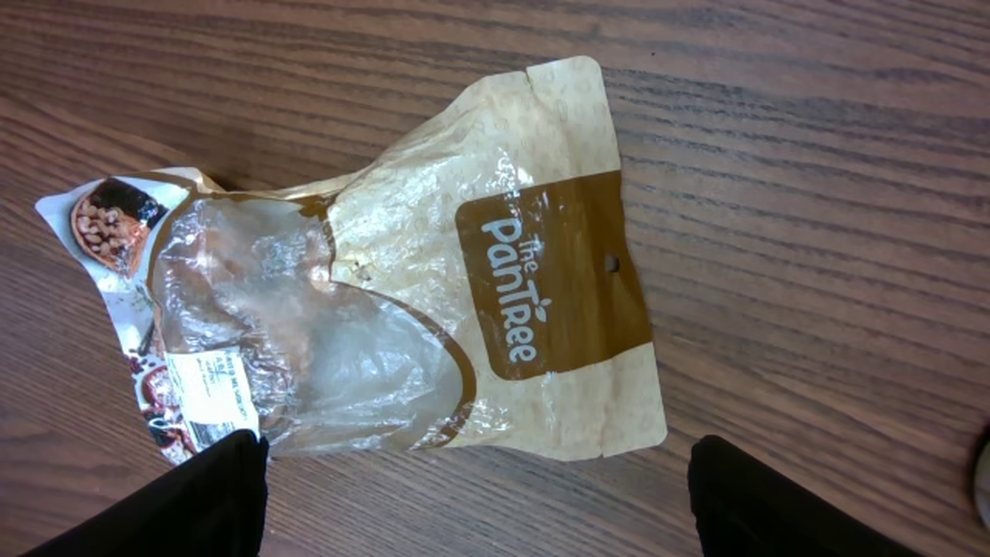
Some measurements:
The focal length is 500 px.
hmm, the white barcode label... left of my hand or right?
left
What is the projected distance from the fingertips to the white barcode label along the approach direction, in centimetres?
about 9.4 cm
